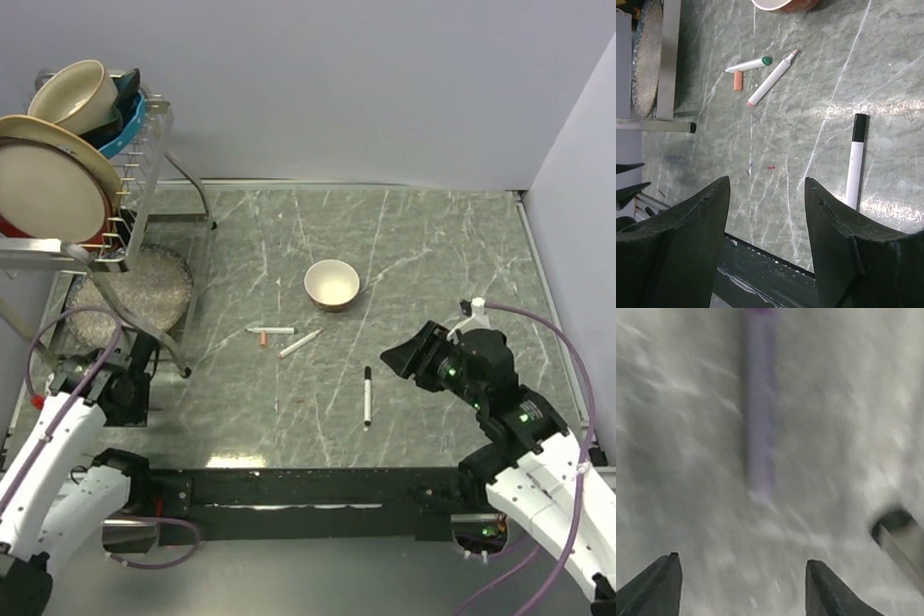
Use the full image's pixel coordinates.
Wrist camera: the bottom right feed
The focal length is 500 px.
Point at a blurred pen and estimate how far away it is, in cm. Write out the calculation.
Location: (760, 367)
Opposite edges: (742, 365), (774, 365)
Size in the image = 774 - 742 = 32 px
True size ~ 1.3 cm
Distance from the camera = focal length * true size / size in the image = 500 * 1.3 / 32 = 20.3 cm
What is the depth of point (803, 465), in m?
0.23
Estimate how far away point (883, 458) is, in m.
0.24
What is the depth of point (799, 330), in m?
0.20
